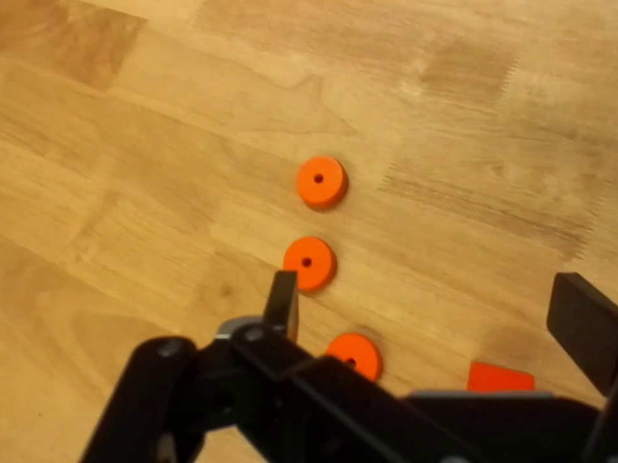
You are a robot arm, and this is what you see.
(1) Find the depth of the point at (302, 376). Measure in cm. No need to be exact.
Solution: The distance between the lens and the point at (302, 376) is 9 centimeters.
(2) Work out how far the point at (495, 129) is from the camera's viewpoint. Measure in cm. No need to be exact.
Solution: The point at (495, 129) lies at roughly 31 centimeters from the camera.
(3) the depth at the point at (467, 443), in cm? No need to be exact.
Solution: The point at (467, 443) is at a depth of 8 centimeters.
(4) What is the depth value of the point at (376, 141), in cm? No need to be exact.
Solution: The point at (376, 141) lies at roughly 34 centimeters from the camera.
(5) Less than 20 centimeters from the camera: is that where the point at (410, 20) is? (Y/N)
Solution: N
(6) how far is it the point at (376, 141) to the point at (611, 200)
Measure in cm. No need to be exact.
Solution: Taking depth into account, the point at (376, 141) and the point at (611, 200) are 16 centimeters apart.
